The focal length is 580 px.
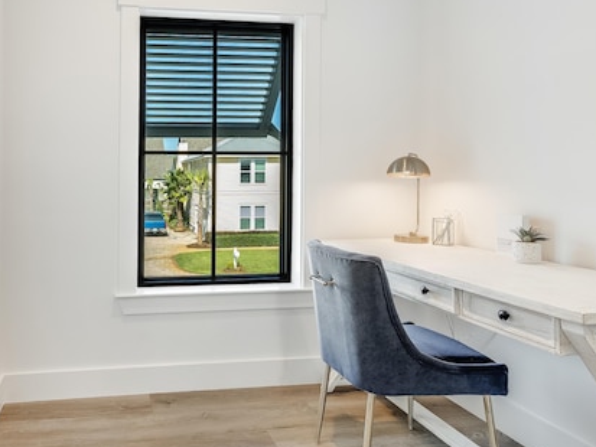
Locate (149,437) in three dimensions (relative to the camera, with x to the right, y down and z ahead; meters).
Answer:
(-0.65, 0.94, 2.50)

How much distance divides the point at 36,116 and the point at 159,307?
1162 mm

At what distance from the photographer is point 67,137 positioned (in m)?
2.85

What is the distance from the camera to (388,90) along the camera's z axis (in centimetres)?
335

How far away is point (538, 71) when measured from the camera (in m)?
2.50

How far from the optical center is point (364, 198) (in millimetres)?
3333

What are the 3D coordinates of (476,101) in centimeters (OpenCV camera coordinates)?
(87, -59, 291)

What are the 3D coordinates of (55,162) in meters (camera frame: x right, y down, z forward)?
(-1.23, -0.31, 2.84)

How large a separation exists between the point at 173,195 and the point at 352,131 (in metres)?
1.07

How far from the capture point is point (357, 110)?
330 centimetres

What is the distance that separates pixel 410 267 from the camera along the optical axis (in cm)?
233

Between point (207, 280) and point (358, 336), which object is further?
point (207, 280)

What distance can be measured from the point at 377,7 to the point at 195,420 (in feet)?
7.92

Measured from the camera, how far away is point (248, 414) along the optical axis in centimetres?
279

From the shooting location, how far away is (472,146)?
9.65ft

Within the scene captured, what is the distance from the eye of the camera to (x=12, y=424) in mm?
2561

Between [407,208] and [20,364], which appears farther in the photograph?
[407,208]

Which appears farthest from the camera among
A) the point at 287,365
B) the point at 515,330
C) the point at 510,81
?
the point at 287,365

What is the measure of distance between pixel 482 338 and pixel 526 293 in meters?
1.15

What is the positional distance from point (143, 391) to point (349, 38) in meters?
2.23

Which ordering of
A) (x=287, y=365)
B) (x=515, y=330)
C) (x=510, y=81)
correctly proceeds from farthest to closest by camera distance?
(x=287, y=365) > (x=510, y=81) > (x=515, y=330)

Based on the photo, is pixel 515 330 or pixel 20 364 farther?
pixel 20 364

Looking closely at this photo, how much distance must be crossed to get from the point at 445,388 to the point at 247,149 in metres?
1.75
